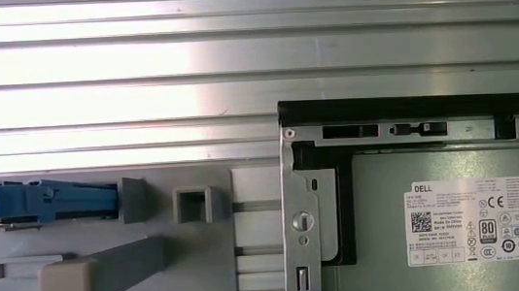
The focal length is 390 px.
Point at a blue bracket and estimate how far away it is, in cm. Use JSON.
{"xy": [32, 201], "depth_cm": 20.2}
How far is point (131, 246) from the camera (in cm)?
28.3
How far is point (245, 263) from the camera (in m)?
0.347
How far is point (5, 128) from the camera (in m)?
0.345
